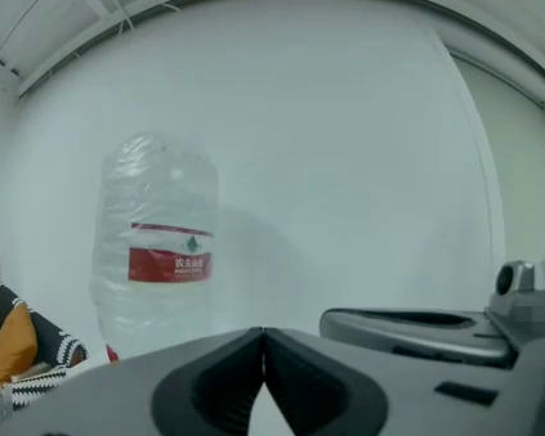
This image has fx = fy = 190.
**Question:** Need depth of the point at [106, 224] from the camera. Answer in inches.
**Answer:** The point at [106, 224] is at a depth of 11.1 inches.

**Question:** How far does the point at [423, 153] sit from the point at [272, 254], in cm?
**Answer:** The point at [272, 254] and the point at [423, 153] are 60.5 centimetres apart.

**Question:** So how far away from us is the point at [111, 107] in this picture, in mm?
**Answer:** The distance from the camera to the point at [111, 107] is 753 millimetres.

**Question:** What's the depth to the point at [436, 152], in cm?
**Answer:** Looking through the camera, the point at [436, 152] is about 55.6 centimetres away.

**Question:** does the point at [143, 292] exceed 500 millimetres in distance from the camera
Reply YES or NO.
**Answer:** NO

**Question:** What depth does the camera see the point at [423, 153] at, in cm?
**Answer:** From the viewpoint of this photo, the point at [423, 153] is 55.8 centimetres away.

